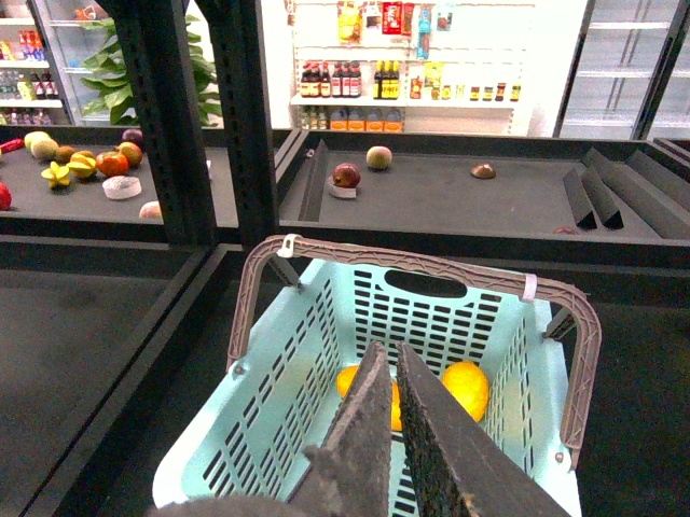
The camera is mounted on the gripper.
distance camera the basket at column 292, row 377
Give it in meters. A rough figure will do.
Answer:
About 0.48 m
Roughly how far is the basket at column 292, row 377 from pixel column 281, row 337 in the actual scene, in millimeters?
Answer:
About 61 mm
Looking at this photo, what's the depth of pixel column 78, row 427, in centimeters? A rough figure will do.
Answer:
About 49 cm
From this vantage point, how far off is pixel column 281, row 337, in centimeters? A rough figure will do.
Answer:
About 45 cm
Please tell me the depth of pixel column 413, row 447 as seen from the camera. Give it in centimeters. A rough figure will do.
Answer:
About 7 cm
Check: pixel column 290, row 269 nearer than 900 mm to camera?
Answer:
Yes
